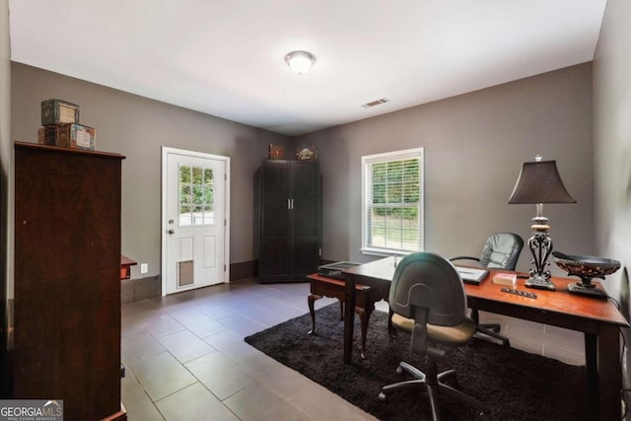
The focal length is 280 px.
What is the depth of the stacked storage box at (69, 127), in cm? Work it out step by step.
Endpoints: (38, 132), (95, 132)
Actual size ≈ 28.4 cm
Apparent size = 95 − 38 = 57 px
Depth = focal length × actual size / apparent size = 280 × 28.4 / 57 = 139.5 cm
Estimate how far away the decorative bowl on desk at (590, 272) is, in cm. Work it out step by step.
Endpoints: (552, 256), (621, 267)
Actual size ≈ 39.6 cm
Apparent size = √((621 − 552)² + (267 − 256)²) = 70 px
Depth = focal length × actual size / apparent size = 280 × 39.6 / 70 = 158.4 cm
